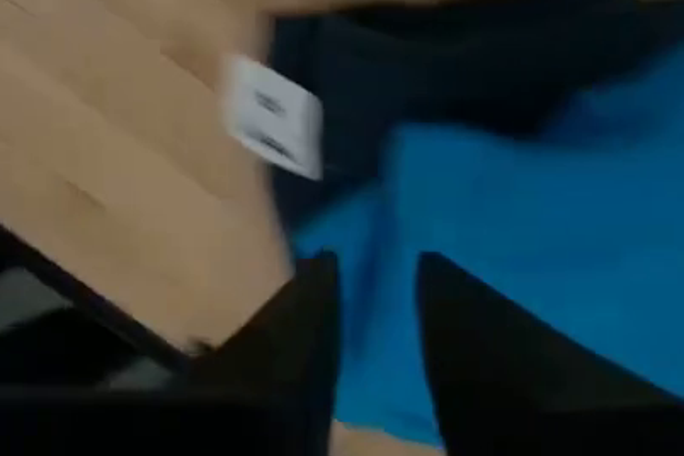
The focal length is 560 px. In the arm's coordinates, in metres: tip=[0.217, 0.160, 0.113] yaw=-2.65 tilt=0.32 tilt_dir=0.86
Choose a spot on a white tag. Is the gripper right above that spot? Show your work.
White tag: pixel (273, 109)
Spot straight below the gripper: (439, 111)
Error right in the image ≈ -0.068 m
Error up in the image ≈ -0.013 m
Image right, in the arm's axes = (cos(yaw), sin(yaw)) = (cos(-2.65), sin(-2.65)) = (-0.882, -0.472)
Image up, in the arm's axes = (-sin(yaw), cos(yaw)) = (0.472, -0.882)
Move = error right * image right + error up * image up = -0.068 * (-0.882, -0.472) + (-0.013) * (0.472, -0.882) = (0.054, 0.044) m
New position = tip + move = (0.217, 0.160) + (0.054, 0.044) = (0.271, 0.204) m
Distance to move = sqrt(0.054^2 + 0.044^2) = 0.070 m
Lined up (within 0.02 m)? 0.070 >= 0.02, so no
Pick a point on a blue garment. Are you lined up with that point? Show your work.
Blue garment: pixel (657, 227)
Spot straight below the gripper: (439, 111)
Error right in the image ≈ 0.064 m
Error up in the image ≈ -0.015 m
Image right, in the arm's axes = (cos(yaw), sin(yaw)) = (cos(-2.65), sin(-2.65)) = (-0.882, -0.472)
Image up, in the arm's axes = (-sin(yaw), cos(yaw)) = (0.472, -0.882)
Move = error right * image right + error up * image up = 0.064 * (-0.882, -0.472) + (-0.015) * (0.472, -0.882) = (-0.064, -0.017) m
New position = tip + move = (0.217, 0.160) + (-0.064, -0.017) = (0.153, 0.143) m
Distance to move = sqrt((-0.064)^2 + (-0.017)^2) = 0.066 m
Lined up (within 0.02 m)? 0.066 >= 0.02, so no
